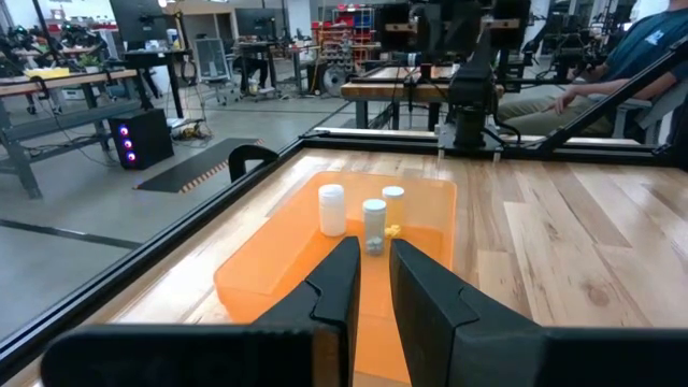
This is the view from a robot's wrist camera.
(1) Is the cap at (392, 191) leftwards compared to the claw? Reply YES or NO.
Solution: NO
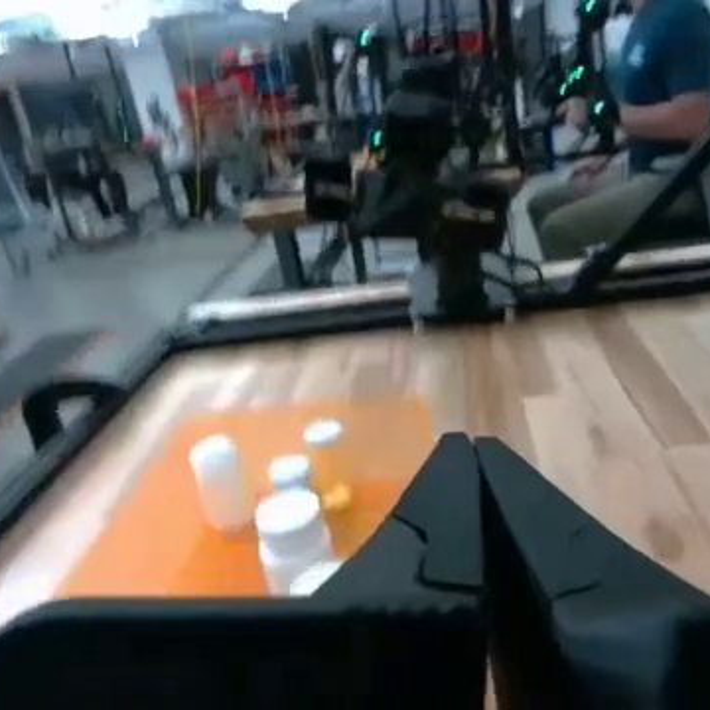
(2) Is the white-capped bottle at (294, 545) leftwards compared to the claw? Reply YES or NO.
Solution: YES
